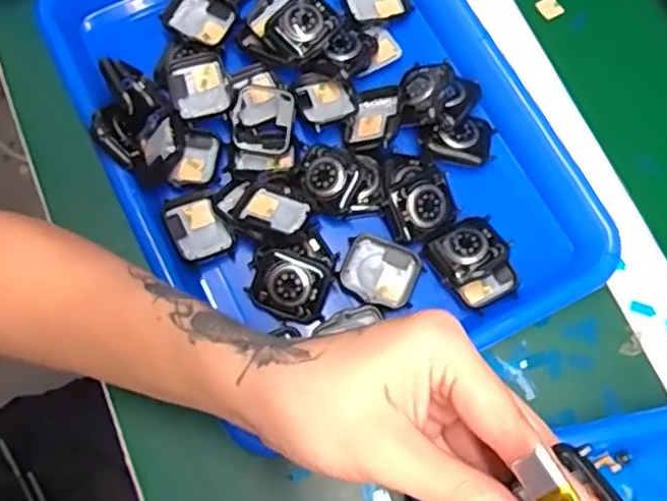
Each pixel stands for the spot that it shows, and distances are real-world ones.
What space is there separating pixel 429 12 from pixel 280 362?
0.940 feet

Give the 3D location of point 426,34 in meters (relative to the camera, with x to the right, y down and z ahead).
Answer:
(0.062, -0.145, 0.438)

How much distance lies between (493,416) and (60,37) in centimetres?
36.3

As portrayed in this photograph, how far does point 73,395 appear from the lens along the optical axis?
53.1 centimetres

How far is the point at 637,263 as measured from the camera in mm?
432

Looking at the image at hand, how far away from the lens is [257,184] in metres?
0.39

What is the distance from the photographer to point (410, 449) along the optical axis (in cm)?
23.7

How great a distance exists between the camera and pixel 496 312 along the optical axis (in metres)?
0.38

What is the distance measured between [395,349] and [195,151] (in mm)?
219

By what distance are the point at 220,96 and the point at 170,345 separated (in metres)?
0.19

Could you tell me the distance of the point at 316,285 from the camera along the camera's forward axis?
0.38 m

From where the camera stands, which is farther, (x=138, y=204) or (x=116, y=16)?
(x=116, y=16)

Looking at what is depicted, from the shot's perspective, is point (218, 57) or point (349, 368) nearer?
point (349, 368)

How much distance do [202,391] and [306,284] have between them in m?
0.11

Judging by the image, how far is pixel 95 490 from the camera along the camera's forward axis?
1.461ft

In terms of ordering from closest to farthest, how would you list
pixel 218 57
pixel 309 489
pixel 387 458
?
pixel 387 458 < pixel 309 489 < pixel 218 57

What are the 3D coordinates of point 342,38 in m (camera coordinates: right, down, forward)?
(0.005, -0.136, 0.417)

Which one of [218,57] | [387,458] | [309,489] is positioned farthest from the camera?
[218,57]

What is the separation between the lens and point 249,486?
0.36 meters

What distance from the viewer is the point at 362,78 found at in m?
0.43

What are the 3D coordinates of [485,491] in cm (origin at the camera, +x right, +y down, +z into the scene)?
(5.5, 8.6, 23.6)

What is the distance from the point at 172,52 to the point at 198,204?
0.10m
